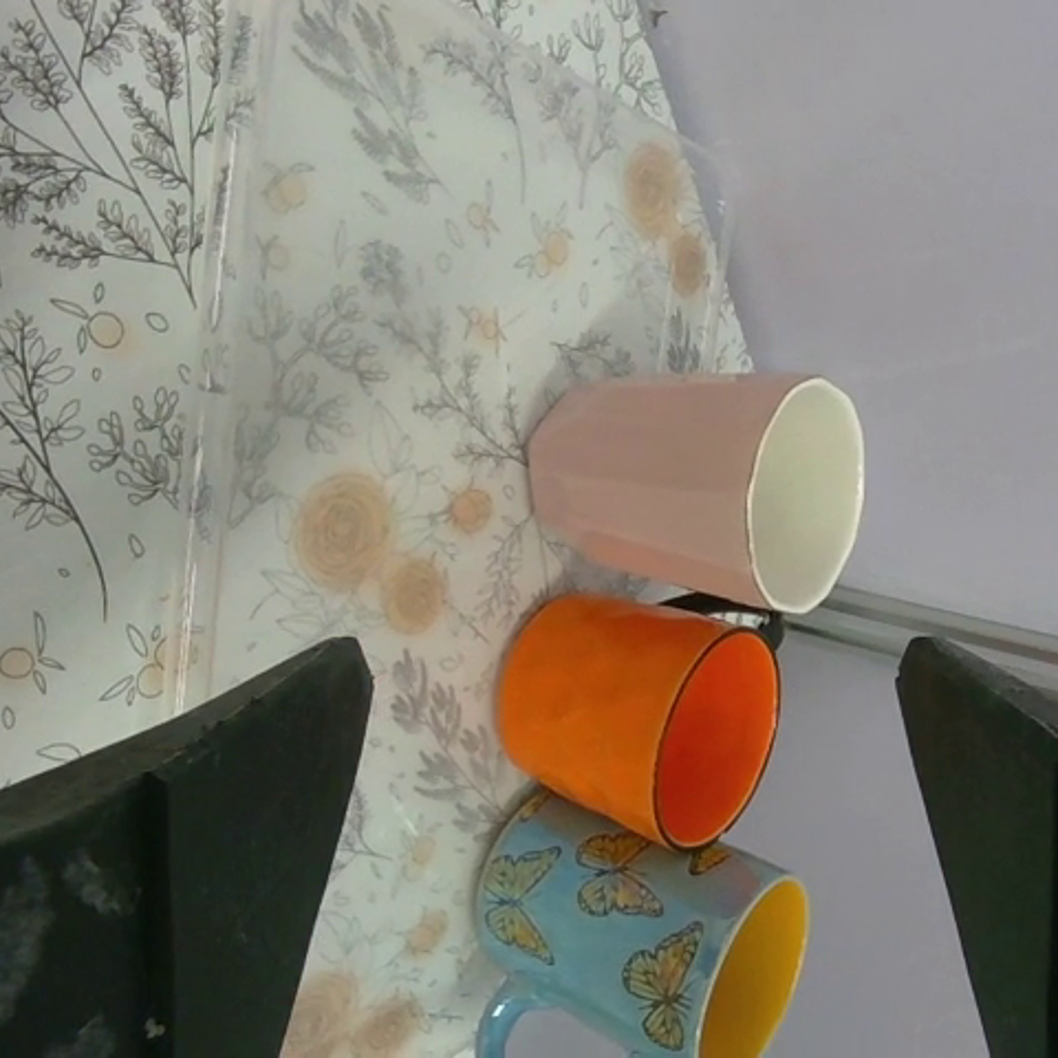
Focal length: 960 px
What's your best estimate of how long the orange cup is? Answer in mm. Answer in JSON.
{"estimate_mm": 114}
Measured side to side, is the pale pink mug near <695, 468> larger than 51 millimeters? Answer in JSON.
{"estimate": true}
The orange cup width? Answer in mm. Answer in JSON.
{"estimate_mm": 80}
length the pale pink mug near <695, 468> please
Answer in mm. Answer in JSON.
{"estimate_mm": 125}
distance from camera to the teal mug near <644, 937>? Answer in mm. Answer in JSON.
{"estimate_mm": 345}
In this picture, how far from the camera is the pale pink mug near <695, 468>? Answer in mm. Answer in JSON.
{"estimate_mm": 311}
